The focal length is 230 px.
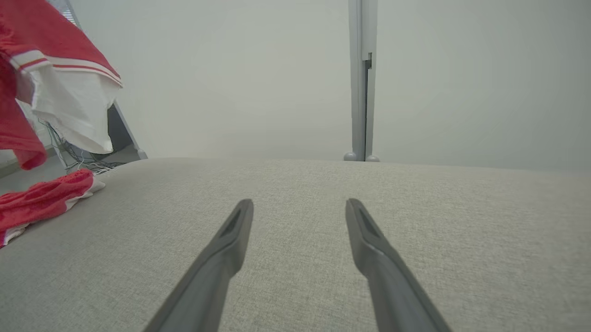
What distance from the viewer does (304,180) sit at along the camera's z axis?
32.6 cm

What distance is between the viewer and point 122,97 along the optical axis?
93.3cm

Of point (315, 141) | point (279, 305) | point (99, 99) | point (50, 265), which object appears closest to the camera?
point (279, 305)

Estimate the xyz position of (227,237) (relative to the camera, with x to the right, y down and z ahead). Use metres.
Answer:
(-0.025, 0.019, 0.082)

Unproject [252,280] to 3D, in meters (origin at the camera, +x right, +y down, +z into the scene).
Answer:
(-0.035, 0.078, 0.186)

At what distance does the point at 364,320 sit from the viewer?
14.7cm

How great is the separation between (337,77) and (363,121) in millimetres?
137

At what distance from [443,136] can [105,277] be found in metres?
0.690

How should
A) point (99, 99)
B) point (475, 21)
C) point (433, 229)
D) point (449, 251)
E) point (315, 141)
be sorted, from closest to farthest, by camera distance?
point (449, 251)
point (433, 229)
point (99, 99)
point (475, 21)
point (315, 141)

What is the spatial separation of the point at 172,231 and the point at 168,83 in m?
0.768

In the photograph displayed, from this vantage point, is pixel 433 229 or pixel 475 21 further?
pixel 475 21

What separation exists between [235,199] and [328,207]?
0.408 feet

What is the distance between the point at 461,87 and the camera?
498mm

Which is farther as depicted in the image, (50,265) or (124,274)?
(50,265)

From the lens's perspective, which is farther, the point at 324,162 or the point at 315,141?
the point at 315,141

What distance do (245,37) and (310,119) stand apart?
0.289 metres

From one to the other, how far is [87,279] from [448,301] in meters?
0.313

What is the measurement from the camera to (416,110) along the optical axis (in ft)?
1.832

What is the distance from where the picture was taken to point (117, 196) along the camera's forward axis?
1.199 ft

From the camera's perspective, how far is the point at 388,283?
0.215ft

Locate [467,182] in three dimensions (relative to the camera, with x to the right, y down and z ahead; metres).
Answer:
(0.212, -0.003, 0.277)

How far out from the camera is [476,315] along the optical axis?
0.141 meters

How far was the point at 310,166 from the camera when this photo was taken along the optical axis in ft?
1.223
